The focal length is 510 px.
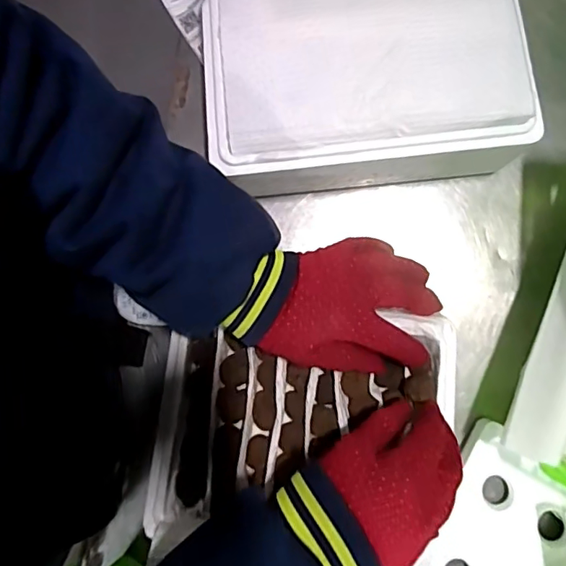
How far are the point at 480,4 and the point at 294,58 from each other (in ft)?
0.574

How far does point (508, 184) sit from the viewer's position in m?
0.528

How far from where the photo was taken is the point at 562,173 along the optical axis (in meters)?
0.526

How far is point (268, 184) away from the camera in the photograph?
19.00 inches

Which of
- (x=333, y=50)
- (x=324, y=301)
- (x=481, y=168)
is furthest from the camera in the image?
(x=481, y=168)

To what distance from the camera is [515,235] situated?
53.1 cm

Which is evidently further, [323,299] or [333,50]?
[333,50]

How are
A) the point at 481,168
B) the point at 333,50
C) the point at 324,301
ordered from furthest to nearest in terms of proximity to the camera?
the point at 481,168 → the point at 333,50 → the point at 324,301

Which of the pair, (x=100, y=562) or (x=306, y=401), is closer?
(x=306, y=401)

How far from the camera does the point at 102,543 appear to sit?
0.553 m

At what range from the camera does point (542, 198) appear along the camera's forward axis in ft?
1.746

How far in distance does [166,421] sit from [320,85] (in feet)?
0.982

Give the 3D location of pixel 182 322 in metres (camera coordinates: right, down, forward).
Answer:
(-0.070, 0.024, 0.382)

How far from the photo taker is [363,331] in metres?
0.383

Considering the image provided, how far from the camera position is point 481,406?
0.530m

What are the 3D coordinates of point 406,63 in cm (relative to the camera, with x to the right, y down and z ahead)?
(10.7, -19.2, 41.1)

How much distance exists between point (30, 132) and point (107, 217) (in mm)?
65

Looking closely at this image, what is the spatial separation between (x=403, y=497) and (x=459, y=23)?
0.373m

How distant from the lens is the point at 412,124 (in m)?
0.416

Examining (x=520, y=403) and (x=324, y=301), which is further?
(x=520, y=403)

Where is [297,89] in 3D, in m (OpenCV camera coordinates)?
(0.013, -0.170, 0.424)

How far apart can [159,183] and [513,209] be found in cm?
38.6
